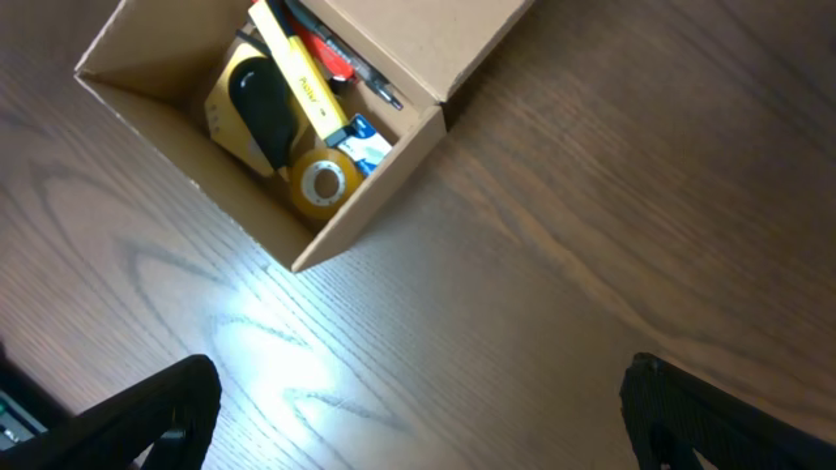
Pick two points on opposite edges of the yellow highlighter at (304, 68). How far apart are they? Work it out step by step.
Real size ≈ 2.5 cm
Edge pixels: (286, 79), (315, 62)
Size in the image = √((315 − 286)² + (79 − 62)²) = 34 px
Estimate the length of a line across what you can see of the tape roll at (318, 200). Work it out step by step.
Real size ≈ 5.7 cm
Edge pixels: (296, 206), (346, 156)
Size in the image = √((346 − 296)² + (206 − 156)²) = 71 px
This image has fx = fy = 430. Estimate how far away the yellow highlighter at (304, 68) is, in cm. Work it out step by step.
Depth = focal length × real size / size in the image = 430 × 2.5 / 34 = 31.6 cm
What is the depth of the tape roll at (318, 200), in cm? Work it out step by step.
Depth = focal length × real size / size in the image = 430 × 5.7 / 71 = 34.5 cm
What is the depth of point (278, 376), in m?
0.369
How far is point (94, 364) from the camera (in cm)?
38.9
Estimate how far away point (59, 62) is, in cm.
37.1
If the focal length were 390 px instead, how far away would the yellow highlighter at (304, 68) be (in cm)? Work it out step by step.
Depth = focal length × real size / size in the image = 390 × 2.5 / 34 = 28.7 cm
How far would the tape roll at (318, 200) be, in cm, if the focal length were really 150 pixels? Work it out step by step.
Depth = focal length × real size / size in the image = 150 × 5.7 / 71 = 12.0 cm
